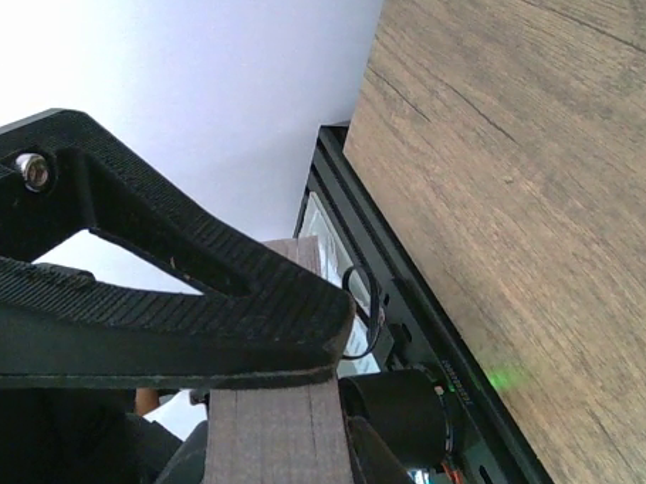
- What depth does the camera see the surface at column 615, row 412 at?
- About 251 mm.
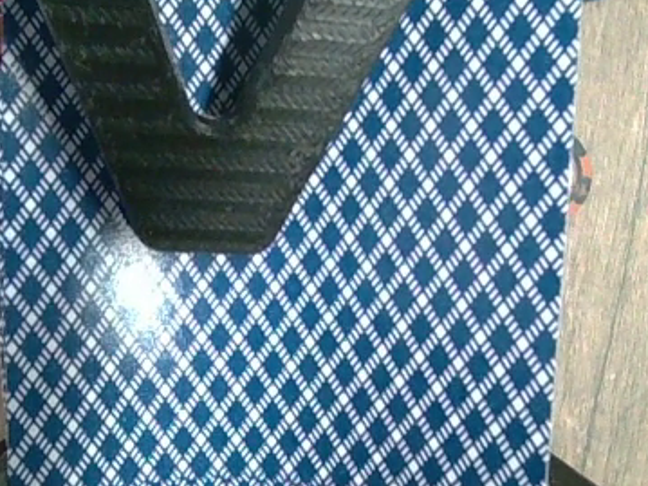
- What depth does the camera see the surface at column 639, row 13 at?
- About 280 mm.
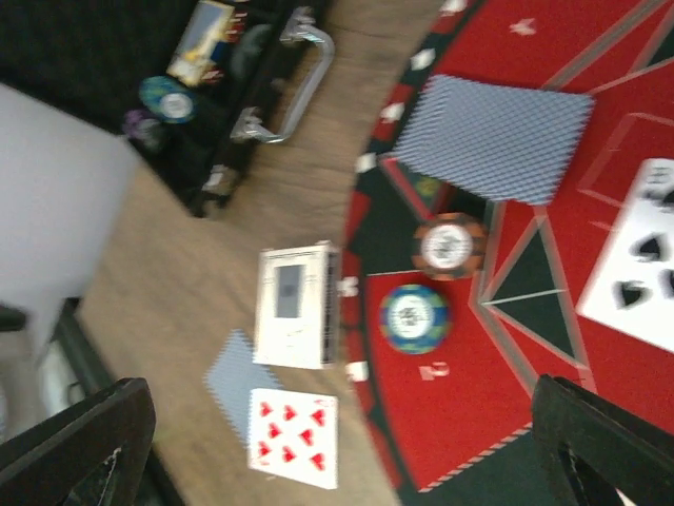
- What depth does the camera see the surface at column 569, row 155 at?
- About 216 mm.
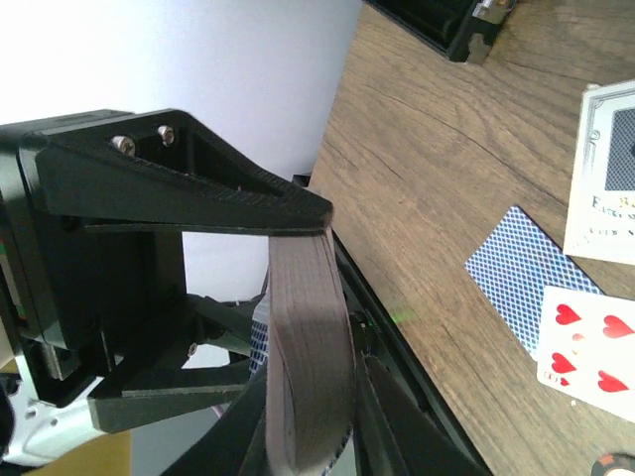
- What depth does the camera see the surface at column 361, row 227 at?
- About 442 mm.
